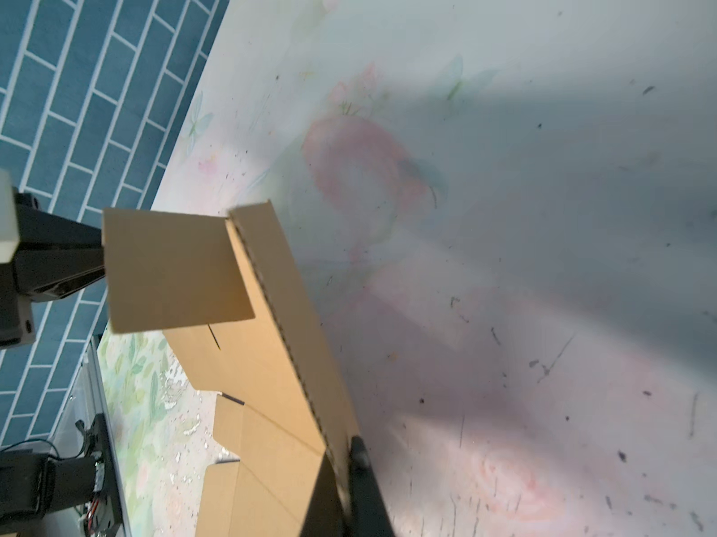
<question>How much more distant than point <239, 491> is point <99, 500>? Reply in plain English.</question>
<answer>Something like 16.8 cm.</answer>
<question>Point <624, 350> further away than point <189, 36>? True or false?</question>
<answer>false</answer>
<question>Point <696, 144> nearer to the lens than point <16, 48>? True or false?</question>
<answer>true</answer>
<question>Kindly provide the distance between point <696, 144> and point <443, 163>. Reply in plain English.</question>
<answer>Best guess: 12.1 cm.</answer>
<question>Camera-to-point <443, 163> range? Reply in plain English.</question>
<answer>Its depth is about 22.5 cm.</answer>
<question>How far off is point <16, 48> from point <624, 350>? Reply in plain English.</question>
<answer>76.4 cm or so.</answer>
